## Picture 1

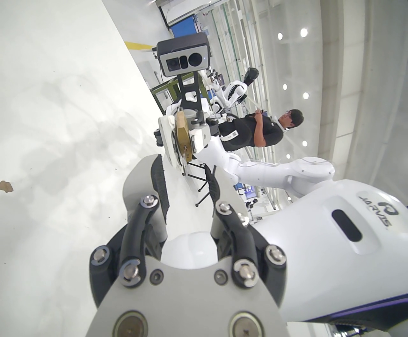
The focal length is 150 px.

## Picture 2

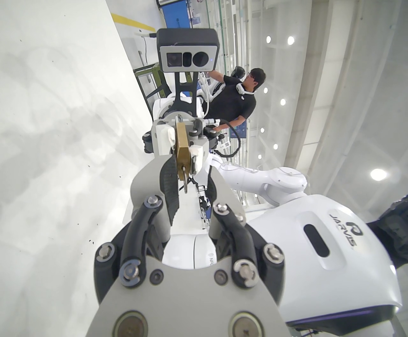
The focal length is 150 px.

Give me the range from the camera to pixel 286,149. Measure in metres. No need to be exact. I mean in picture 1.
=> roughly 5.3 m
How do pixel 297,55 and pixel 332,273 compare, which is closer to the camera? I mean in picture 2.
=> pixel 332,273
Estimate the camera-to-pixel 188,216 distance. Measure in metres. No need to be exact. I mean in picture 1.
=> roughly 2.4 m
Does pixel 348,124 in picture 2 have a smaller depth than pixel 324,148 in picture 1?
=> yep
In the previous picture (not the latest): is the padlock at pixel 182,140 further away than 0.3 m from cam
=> nope
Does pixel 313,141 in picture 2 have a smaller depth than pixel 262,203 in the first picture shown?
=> yep
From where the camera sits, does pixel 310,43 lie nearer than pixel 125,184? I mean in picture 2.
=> nope
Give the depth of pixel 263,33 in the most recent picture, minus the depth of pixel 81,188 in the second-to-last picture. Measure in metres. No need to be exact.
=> 3.9 m
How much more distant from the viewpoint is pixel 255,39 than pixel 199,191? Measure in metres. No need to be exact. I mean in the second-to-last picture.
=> roughly 1.2 m
